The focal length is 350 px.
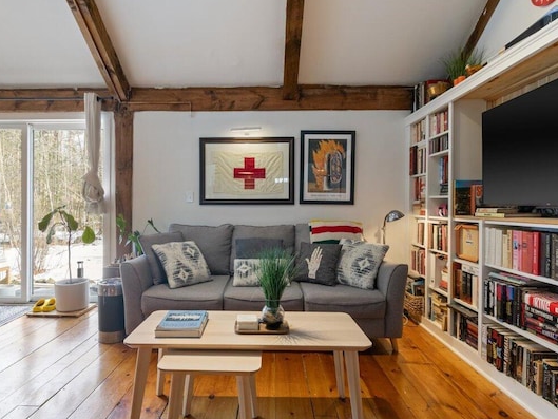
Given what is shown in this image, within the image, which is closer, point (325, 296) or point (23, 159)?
point (325, 296)

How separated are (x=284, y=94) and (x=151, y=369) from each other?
2757 millimetres

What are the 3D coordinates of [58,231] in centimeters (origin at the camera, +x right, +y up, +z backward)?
(-242, -24, -368)

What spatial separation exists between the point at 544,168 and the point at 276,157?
222 centimetres

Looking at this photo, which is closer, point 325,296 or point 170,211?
point 325,296

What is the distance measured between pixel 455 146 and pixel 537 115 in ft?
2.47

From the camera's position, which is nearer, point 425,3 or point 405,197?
point 425,3

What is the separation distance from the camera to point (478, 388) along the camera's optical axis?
86.4 inches

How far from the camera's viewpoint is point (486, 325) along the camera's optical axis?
2.38 metres

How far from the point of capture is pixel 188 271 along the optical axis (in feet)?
9.17

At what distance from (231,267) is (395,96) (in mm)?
2409

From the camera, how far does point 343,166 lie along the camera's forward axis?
3.67 m

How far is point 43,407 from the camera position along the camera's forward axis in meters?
1.81

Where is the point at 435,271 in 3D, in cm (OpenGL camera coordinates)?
(135, -54, -310)

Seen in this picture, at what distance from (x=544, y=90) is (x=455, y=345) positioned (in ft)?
6.06

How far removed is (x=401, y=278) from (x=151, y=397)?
1.86 meters

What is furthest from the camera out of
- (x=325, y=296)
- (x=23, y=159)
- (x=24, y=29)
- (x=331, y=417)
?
(x=23, y=159)

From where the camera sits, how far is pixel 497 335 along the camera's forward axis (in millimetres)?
2247

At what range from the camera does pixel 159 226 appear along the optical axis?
3.65m

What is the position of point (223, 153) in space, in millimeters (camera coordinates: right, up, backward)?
(-593, 586, -3636)

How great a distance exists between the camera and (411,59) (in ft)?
11.2

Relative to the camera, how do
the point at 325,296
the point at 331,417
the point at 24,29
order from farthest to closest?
the point at 24,29 > the point at 325,296 > the point at 331,417

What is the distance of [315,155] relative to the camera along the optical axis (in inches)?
144
